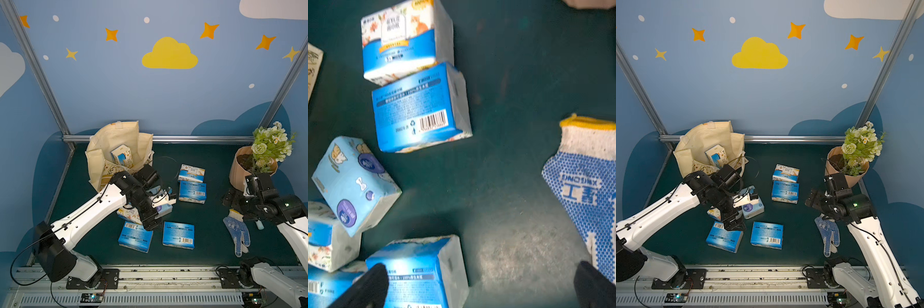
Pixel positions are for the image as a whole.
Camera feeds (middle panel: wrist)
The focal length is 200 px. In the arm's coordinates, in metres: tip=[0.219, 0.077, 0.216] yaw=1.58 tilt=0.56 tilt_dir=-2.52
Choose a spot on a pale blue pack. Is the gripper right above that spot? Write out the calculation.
Pale blue pack: pixel (354, 184)
Spot straight below the gripper: (524, 202)
Offset right in the image ≈ -0.274 m
Offset up in the image ≈ 0.019 m
Image right, in the arm's axes = (cos(yaw), sin(yaw)) = (cos(1.58), sin(1.58)) = (-0.009, 1.000)
Image up, in the arm's axes = (-sin(yaw), cos(yaw)) = (-1.000, -0.009)
Move = offset right × image right + offset up × image up = -0.274 × (-0.009, 1.000) + 0.019 × (-1.000, -0.009) = (-0.017, -0.274) m
New position = tip + move = (0.219, 0.077) + (-0.017, -0.274) = (0.202, -0.197) m
Distance to move = √((-0.017)² + (-0.274)²) = 0.275 m
Lined up (within 0.02 m)? 0.275 ≥ 0.02, so no
